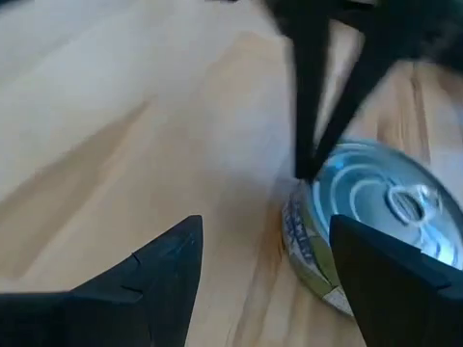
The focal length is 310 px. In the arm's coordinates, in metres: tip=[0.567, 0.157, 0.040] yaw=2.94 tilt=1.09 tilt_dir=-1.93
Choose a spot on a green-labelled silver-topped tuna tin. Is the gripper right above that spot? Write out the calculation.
Green-labelled silver-topped tuna tin: at (373, 187)
Spot straight below the gripper: (238, 273)
Offset right in the picture ~ 0.059 m
Offset up in the picture ~ 0.038 m
Picture right, in the arm's axes = (cos(yaw), sin(yaw)) = (cos(2.94), sin(2.94)) = (-0.980, 0.200)
Picture up, in the arm's axes = (-sin(yaw), cos(yaw)) = (-0.200, -0.980)
Move = offset right * picture right + offset up * picture up = 0.059 * (-0.980, 0.200) + 0.038 * (-0.200, -0.980) = (-0.065, -0.025) m
Goal = tip + move = (0.567, 0.157) + (-0.065, -0.025) = (0.502, 0.132) m
Length of the move = sqrt((-0.065)**2 + (-0.025)**2) = 0.070 m
Lined up (within 0.02 m)? 0.070 >= 0.02, so no
